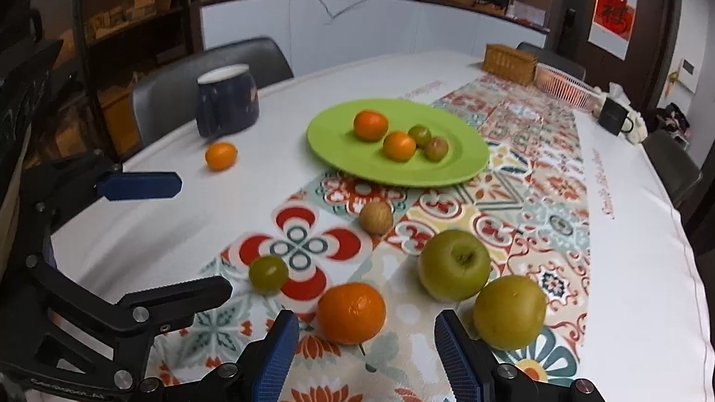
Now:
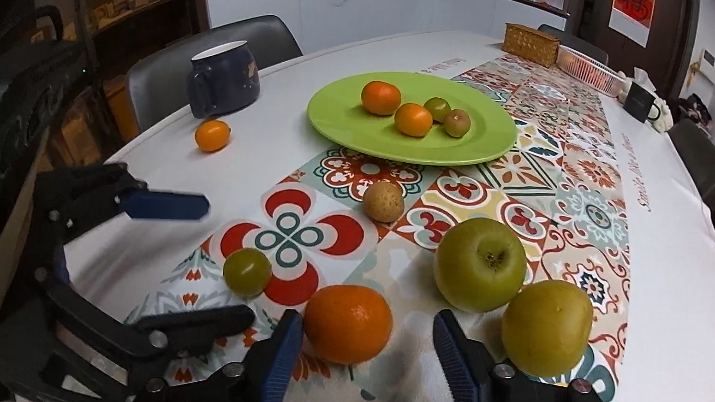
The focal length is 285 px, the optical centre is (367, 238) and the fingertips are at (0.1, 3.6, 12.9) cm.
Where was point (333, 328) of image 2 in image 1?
[340, 317]
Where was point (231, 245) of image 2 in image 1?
[250, 253]
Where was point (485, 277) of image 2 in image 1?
[457, 273]
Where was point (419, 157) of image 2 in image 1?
[404, 179]
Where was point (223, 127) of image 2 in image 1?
[231, 149]
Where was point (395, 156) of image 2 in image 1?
[384, 178]
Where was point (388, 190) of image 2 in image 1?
[381, 208]
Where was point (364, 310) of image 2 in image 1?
[363, 302]
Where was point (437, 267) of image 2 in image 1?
[420, 268]
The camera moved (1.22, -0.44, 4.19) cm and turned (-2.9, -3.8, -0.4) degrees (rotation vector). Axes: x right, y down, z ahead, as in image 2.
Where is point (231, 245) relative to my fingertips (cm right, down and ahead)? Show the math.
Same point in image 1: (250, 253)
Lens distortion: small
With the camera's turn undone = (250, 253) rotated by (2.9, 3.8, 0.4) degrees = (272, 238)
Shift in x = 272 - 231 = 41 px
Pixels from centre = 272 - 367 = -95 px
Depth = (focal length * move right - pixels from centre * move ahead) / shift = (285 * 1.22 - (-95) * 4.19) / 41 = (347.7 - (-398.05)) / 41 = 745.75 / 41 = 18.2 cm
Right of the camera: about -9.4 cm
Down from the camera: about 0.5 cm
From the fingertips = (right, down, depth) - fingertips = (-9.4, 0.5, 18.2) - (0.1, 3.6, 12.9) = (-9.5, -3.1, 5.3) cm
If I closed now, would that point be between the fingertips? no
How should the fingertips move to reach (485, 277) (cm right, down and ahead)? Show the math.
Same point in image 1: (457, 273)
Lens distortion: small
With the camera's turn undone = (457, 273) rotated by (2.9, 3.8, 0.4) degrees = (478, 260)
Shift in y = 260 - 277 = -17 px
Pixels from centre = 260 - 238 = 22 px
Depth = (focal length * move down - pixels from centre * move ahead) / shift = (285 * (-0.44) - 22 * 4.19) / (-17) = (-125.4 - 92.18) / (-17) = -217.58 / (-17) = 12.8 cm
Right of the camera: about 5.7 cm
Down from the camera: about 1.9 cm
From the fingertips = (right, down, depth) - fingertips = (5.7, 1.9, 12.8) - (0.1, 3.6, 12.9) = (5.6, -1.7, -0.1) cm
If I closed now, would that point be between the fingertips? no
